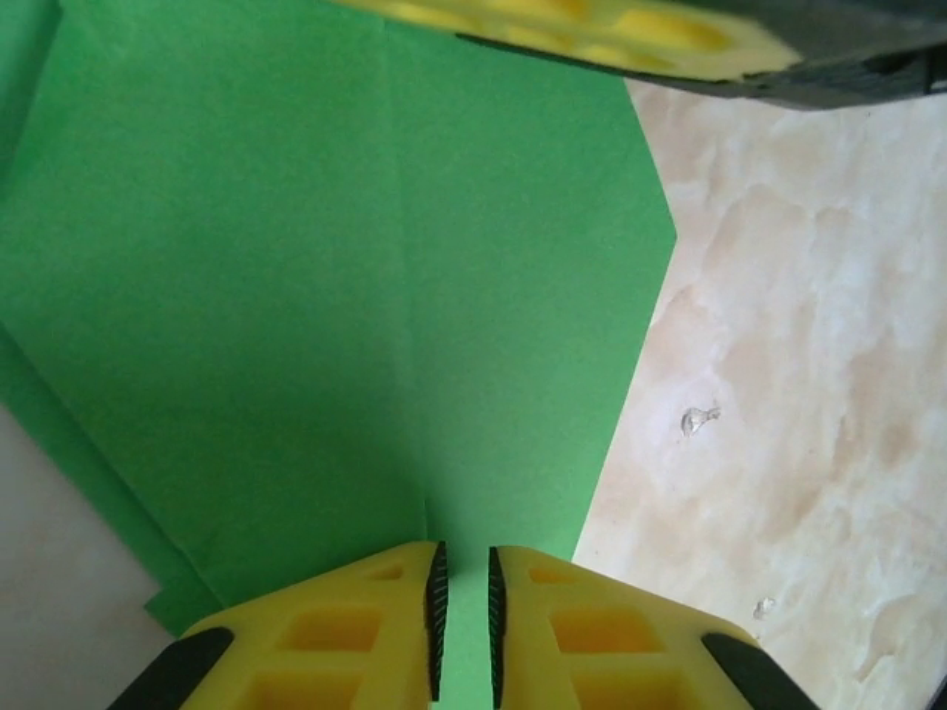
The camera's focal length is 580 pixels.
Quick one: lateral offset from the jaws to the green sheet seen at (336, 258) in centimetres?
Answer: left: 1.8
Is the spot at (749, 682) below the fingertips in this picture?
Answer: yes
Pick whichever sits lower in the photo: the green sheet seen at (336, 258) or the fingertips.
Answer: the fingertips
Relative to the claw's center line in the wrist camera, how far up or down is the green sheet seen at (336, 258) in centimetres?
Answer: up: 5.0
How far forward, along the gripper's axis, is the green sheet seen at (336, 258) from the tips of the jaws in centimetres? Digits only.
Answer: 0.7
